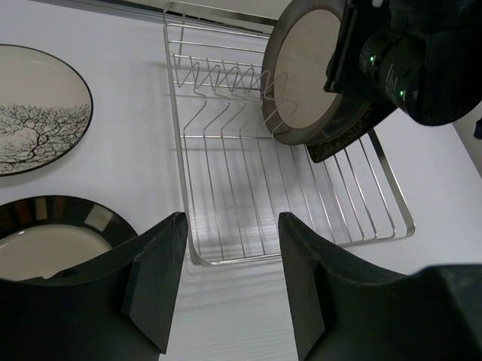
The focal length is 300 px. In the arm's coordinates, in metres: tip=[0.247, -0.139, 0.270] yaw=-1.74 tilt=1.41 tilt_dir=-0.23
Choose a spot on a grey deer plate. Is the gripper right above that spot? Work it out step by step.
Grey deer plate: at (46, 97)
Spot straight below the gripper: (173, 294)
Offset right in the picture ≈ -0.212 m
Offset up in the picture ≈ 0.260 m
Picture right, in the arm's axes = (cos(yaw), sin(yaw)) = (cos(-1.74), sin(-1.74)) = (-0.168, -0.986)
Picture up, in the arm's axes = (-sin(yaw), cos(yaw)) = (0.986, -0.168)
Move = offset right × picture right + offset up × picture up = -0.212 × (-0.168, -0.986) + 0.260 × (0.986, -0.168) = (0.292, 0.165) m
Target = tip + move = (0.247, -0.139) + (0.292, 0.165) = (0.539, 0.026) m
Length of the move = √(0.292² + 0.165²) = 0.335 m
Lined up (within 0.02 m)? 0.335 ≥ 0.02, so no
